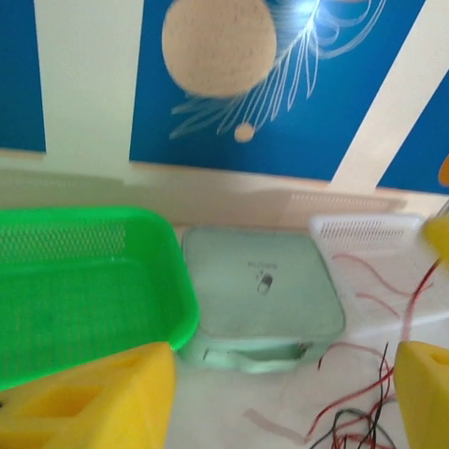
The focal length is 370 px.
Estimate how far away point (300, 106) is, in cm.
65.7
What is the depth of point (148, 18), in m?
0.493
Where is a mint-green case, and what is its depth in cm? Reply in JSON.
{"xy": [272, 313], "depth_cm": 55.4}
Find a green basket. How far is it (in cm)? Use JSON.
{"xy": [81, 285], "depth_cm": 57.1}
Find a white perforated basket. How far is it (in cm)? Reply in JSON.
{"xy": [383, 243], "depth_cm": 87.7}
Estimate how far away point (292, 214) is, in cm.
85.2
